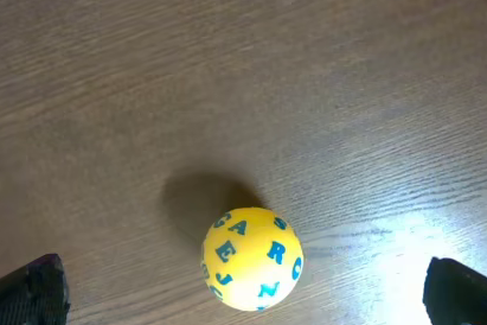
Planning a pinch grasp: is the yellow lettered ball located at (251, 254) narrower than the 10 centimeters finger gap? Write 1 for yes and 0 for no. 1
